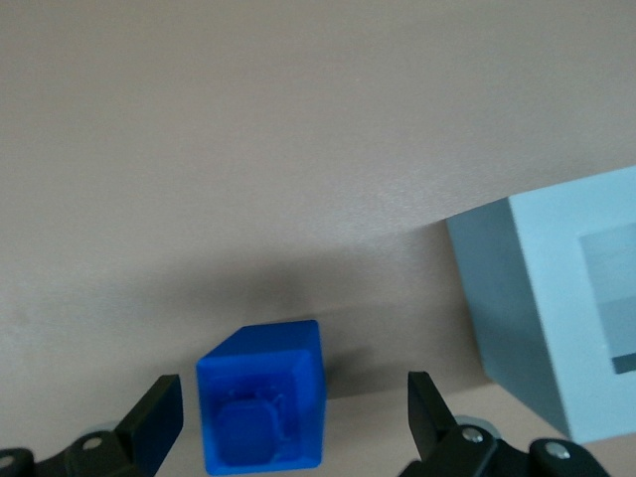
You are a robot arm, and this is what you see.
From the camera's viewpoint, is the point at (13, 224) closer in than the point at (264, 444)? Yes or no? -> No
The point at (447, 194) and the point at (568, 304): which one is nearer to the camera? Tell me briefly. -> The point at (568, 304) is closest.
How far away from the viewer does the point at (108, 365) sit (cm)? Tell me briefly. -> I'd estimate 21.8 centimetres.
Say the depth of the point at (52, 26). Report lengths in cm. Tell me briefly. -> Looks like 22.9 centimetres.
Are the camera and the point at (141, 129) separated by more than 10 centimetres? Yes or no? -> Yes
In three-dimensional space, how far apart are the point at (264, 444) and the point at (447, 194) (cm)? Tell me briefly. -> Estimated: 15.6 centimetres.
